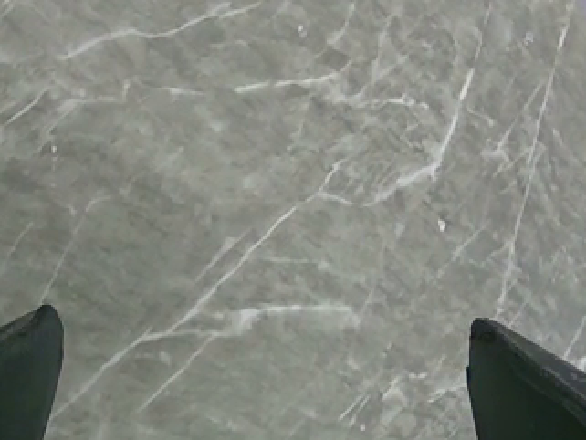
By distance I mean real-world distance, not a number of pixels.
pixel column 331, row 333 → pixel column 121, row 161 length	17.3 cm
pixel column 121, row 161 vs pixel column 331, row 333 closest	Pixel column 121, row 161
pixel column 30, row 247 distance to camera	33.2 cm
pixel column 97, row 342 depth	35.1 cm
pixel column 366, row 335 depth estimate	47.0 cm
